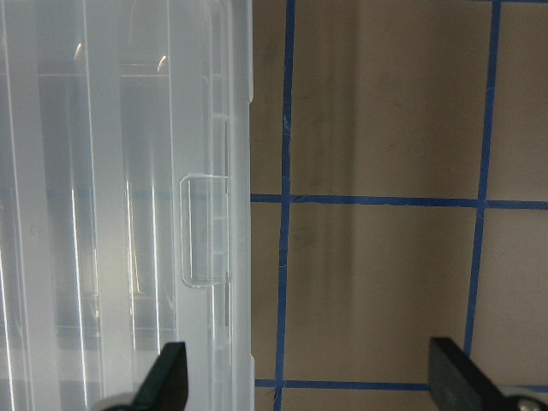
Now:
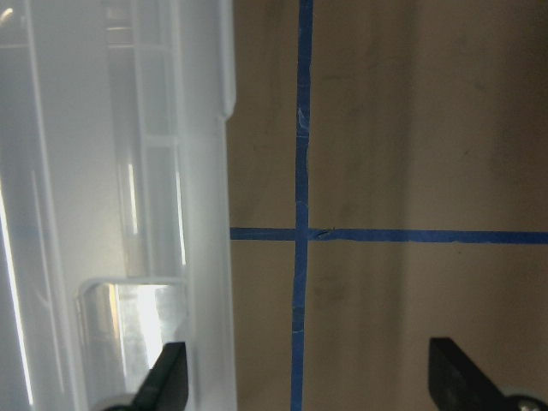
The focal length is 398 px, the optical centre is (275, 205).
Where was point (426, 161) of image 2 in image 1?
[365, 151]
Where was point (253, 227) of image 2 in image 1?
[254, 193]
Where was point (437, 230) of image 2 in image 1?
[373, 196]
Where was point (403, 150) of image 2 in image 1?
[350, 143]
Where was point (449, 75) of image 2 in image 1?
[378, 97]
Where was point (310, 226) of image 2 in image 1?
[291, 193]
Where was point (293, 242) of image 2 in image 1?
[280, 204]
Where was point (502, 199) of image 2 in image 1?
[415, 176]
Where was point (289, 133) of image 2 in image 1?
[278, 132]
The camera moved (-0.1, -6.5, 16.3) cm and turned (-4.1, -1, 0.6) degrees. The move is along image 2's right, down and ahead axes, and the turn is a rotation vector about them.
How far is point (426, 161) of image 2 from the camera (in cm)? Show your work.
Same point in image 1: (365, 151)
Lens distortion: small
Corrected for the turn = (365, 151) rotated by (4.1, 1, -0.6) degrees = (373, 120)
Shift in x = 373 - 426 = -53 px
Pixels from centre = 373 - 275 = 98 px
Depth = (focal length * move right - pixels from centre * move ahead) / shift = (398 * (-0.1) - 98 * 16.3) / (-53) = (-39.8 - 1597.4) / (-53) = -1637.2 / (-53) = 30.9 cm
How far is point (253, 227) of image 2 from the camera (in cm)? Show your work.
Same point in image 1: (254, 193)
Lens distortion: small
Corrected for the turn = (254, 193) rotated by (4.1, 1, -0.6) degrees = (261, 165)
Shift in y = 165 - 227 = -62 px
Pixels from centre = 165 - 205 = -40 px
Depth = (focal length * move down - pixels from centre * move ahead) / shift = (398 * (-6.5) - (-40) * 16.3) / (-62) = (-2587 - (-652)) / (-62) = -1935 / (-62) = 31.2 cm
